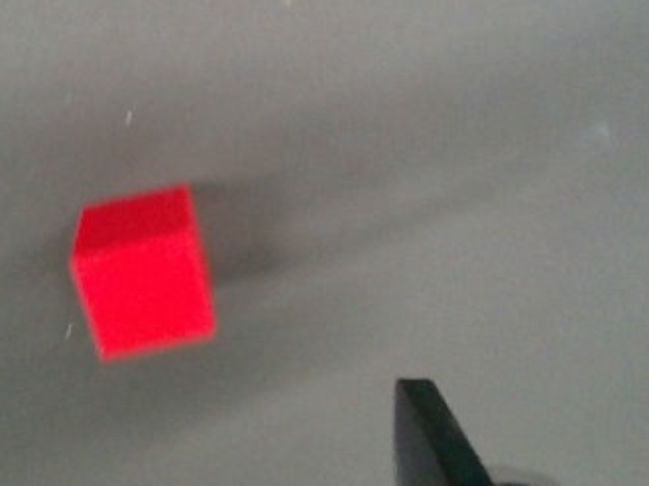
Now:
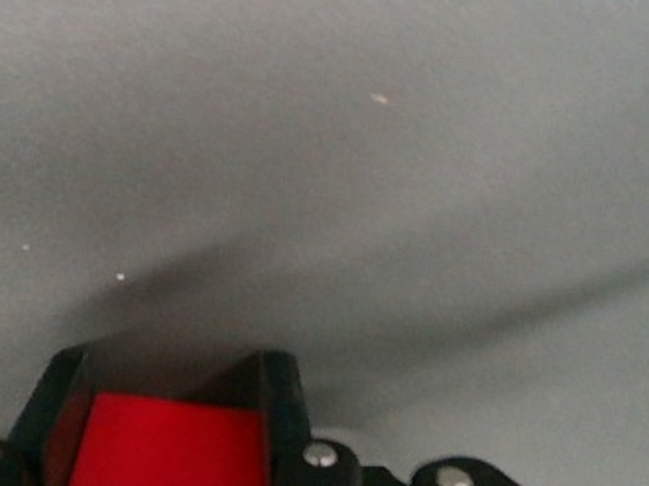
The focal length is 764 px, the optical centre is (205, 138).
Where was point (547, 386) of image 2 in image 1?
[393, 186]
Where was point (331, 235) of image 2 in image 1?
[254, 85]
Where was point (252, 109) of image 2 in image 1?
[205, 5]
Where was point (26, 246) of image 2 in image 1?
[68, 93]
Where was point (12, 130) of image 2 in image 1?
[61, 19]
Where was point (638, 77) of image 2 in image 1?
out of view
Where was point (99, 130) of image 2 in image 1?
[113, 19]
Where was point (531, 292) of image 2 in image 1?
[380, 123]
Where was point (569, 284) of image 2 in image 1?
[402, 117]
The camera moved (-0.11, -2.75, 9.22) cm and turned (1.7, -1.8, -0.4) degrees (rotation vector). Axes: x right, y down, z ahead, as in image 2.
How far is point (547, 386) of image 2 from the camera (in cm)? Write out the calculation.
In image 1: (393, 186)
Lens distortion: small
Corrected for the turn = (393, 186) rotated by (-1.7, 1.8, 0.4) degrees = (419, 211)
Shift in y = 211 - 386 = -175 px
Pixels from centre = 211 - 138 = 73 px
Depth = (focal length * move down - pixels from centre * move ahead) / shift = (764 * (-2.75) - 73 * 9.22) / (-175) = (-2101 - 673.06) / (-175) = -2774.06 / (-175) = 15.9 cm
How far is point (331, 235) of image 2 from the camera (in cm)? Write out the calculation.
In image 1: (254, 85)
Lens distortion: small
Corrected for the turn = (254, 85) rotated by (-1.7, 1.8, 0.4) degrees = (278, 108)
Shift in y = 108 - 235 = -127 px
Pixels from centre = 108 - 138 = -30 px
Depth = (focal length * move down - pixels from centre * move ahead) / shift = (764 * (-2.75) - (-30) * 9.22) / (-127) = (-2101 - (-276.6)) / (-127) = -1824.4 / (-127) = 14.4 cm
